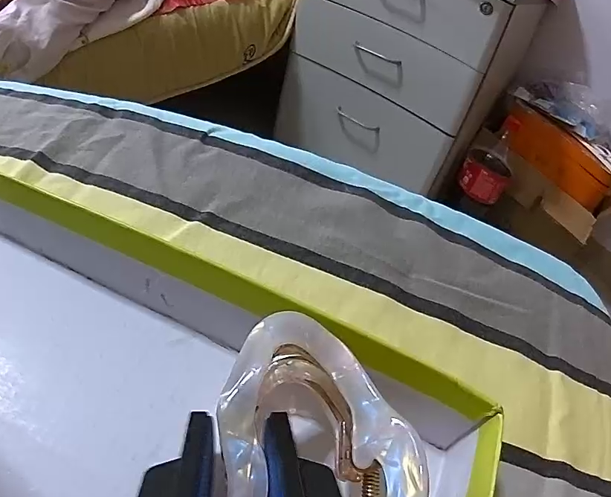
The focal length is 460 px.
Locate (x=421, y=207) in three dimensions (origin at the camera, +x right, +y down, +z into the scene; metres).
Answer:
(0.060, -0.022, 0.232)

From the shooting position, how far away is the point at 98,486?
10.8 centimetres

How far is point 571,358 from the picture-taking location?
191 millimetres

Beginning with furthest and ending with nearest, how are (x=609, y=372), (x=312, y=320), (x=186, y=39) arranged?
(x=186, y=39) > (x=609, y=372) > (x=312, y=320)

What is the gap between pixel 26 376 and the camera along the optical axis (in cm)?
12.3

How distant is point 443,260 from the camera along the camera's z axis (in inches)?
8.28

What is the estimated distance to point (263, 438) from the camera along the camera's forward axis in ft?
0.315

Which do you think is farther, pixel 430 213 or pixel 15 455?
pixel 430 213

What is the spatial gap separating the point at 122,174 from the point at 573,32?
114.6 cm

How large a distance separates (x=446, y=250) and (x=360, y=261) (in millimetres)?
49

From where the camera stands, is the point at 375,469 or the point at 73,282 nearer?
the point at 375,469

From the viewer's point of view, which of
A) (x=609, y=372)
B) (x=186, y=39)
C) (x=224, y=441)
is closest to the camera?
(x=224, y=441)

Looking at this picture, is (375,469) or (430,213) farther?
(430,213)

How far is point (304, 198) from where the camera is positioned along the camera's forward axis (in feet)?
0.704

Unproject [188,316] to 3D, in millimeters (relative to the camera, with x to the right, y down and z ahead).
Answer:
(-39, 22, 148)

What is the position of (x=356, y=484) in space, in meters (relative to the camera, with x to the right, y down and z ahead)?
(0.014, 0.058, 0.104)

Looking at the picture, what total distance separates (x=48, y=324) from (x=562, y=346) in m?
0.222

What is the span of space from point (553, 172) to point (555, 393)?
88.8 cm

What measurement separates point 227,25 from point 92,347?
77.7 centimetres

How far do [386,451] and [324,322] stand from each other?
0.141ft

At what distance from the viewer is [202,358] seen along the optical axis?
145mm

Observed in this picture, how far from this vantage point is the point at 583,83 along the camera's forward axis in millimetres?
939

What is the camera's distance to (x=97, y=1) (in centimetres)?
56.6
